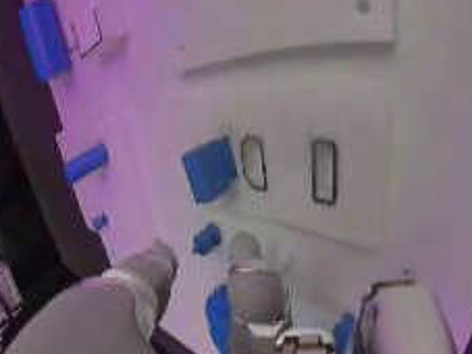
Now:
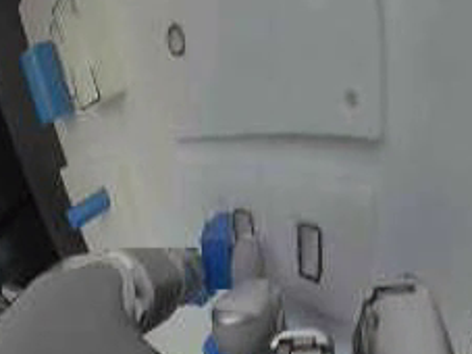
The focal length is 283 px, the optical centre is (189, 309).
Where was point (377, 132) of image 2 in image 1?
[390, 35]
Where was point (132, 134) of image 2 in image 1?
[133, 78]
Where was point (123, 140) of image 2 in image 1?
[124, 86]
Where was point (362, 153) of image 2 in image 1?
[376, 63]
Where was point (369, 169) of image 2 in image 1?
[383, 79]
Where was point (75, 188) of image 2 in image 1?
[71, 144]
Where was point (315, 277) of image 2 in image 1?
[329, 201]
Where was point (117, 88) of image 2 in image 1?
[120, 31]
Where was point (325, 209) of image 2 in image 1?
[339, 123]
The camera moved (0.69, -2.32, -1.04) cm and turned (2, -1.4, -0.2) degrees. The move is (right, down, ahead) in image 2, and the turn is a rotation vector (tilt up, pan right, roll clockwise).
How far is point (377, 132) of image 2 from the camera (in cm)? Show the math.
Same point in image 1: (390, 35)
Lens distortion: too large to triangulate
Depth: about 7.5 cm
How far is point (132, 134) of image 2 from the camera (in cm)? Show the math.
Same point in image 1: (133, 78)
Lens distortion: too large to triangulate
Depth: about 19.1 cm
